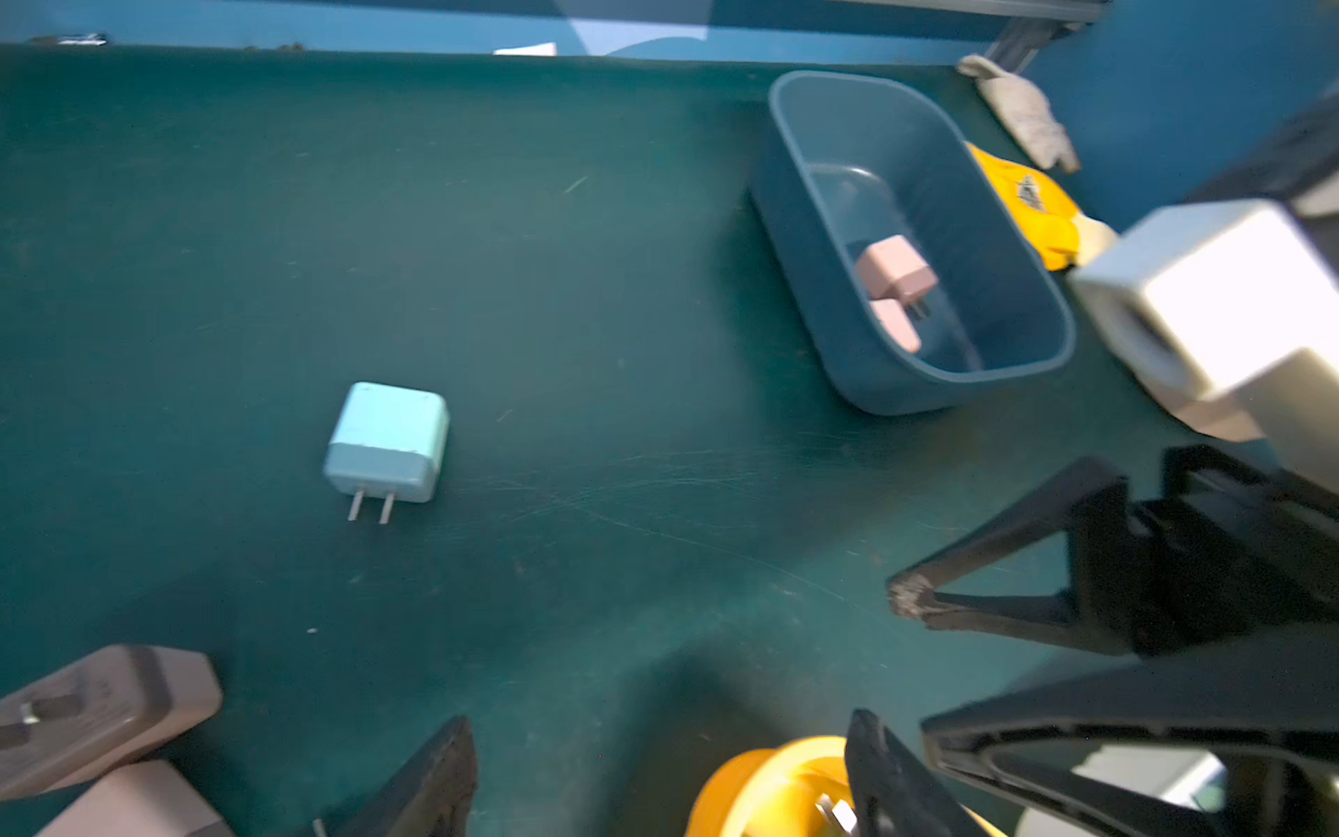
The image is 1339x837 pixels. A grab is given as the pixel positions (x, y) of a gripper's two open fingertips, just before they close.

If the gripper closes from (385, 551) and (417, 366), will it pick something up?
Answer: Yes

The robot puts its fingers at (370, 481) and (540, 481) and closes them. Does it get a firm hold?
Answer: No

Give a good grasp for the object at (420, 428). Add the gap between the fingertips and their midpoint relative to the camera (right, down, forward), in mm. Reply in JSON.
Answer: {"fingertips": [[324, 445], [467, 460]], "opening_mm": 62, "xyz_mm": [-124, 4, 220]}

